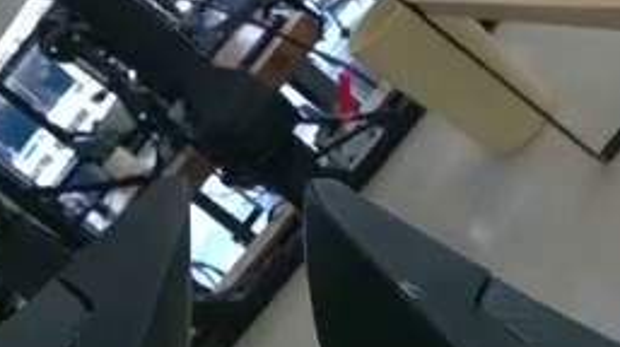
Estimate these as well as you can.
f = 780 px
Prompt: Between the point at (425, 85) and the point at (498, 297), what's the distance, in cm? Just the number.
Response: 47.9

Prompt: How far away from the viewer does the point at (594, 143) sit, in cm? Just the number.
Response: 49.8

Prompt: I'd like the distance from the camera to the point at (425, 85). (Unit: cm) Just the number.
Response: 54.8

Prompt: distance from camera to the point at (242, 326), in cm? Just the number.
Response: 77.2

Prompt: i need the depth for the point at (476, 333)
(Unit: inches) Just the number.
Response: 2.8

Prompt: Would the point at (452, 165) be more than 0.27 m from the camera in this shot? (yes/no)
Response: Yes.

